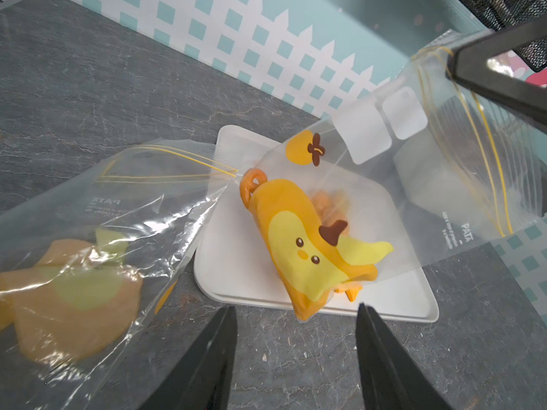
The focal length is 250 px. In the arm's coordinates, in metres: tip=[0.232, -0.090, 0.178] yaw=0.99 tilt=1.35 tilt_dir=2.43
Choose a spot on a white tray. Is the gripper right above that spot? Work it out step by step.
White tray: at (234, 269)
Going straight down, the gripper lands at: (185, 402)
Error right in the image ~ 0.018 m
Error up in the image ~ 0.109 m
Image right, in the arm's axes = (cos(yaw), sin(yaw)) = (cos(0.99), sin(0.99)) = (0.549, 0.836)
Image up, in the arm's axes = (-sin(yaw), cos(yaw)) = (-0.836, 0.549)
Move = error right * image right + error up * image up = 0.018 * (0.549, 0.836) + 0.109 * (-0.836, 0.549) = (-0.081, 0.075) m
New position = tip + move = (0.232, -0.090) + (-0.081, 0.075) = (0.151, -0.015) m
Length of the move = sqrt((-0.081)**2 + 0.075**2) = 0.110 m
Lined up (within 0.02 m)? 0.110 >= 0.02, so no
